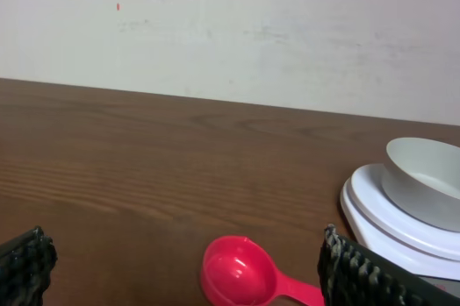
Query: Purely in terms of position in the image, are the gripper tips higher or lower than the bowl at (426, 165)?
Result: Lower.
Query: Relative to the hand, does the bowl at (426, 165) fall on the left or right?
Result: Right.
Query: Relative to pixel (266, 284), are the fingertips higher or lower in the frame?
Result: Higher.
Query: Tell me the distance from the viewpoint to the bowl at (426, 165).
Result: 326 mm.
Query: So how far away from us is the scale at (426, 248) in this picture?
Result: 262 mm.
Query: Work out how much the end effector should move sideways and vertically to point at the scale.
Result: 221 mm right, 127 mm down.
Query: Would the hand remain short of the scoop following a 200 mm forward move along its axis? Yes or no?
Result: No.
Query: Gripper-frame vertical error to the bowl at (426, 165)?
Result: 88 mm down.
